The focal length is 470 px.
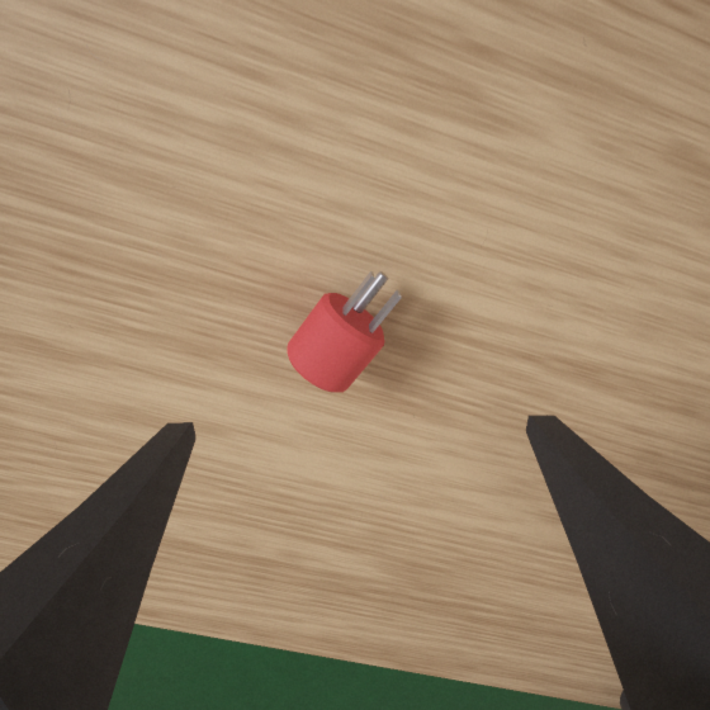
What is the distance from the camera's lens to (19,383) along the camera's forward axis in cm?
22.0

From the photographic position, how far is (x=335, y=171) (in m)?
0.180

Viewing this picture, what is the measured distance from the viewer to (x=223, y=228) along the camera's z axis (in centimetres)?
18.9

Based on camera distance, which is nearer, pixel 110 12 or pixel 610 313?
pixel 110 12

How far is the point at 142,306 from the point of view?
8.01 inches

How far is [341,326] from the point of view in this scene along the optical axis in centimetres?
17.5

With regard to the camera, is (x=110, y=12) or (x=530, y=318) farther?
(x=530, y=318)

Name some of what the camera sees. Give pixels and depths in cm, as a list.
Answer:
- charger (340, 336): 17.6 cm

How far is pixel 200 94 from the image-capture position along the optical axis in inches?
6.58

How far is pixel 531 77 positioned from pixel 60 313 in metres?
0.209

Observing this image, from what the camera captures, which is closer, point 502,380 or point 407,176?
point 407,176

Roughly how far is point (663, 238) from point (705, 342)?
2.28 inches

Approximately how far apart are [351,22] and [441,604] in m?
0.307

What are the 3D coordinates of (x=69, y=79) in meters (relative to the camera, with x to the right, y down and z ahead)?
(-0.100, -0.096, 0.165)

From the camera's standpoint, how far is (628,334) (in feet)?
0.697

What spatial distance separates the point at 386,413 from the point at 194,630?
8.12 inches

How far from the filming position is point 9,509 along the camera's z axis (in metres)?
0.256

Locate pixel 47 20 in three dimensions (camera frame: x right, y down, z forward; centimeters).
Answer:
(-10.2, -11.1, 15.7)
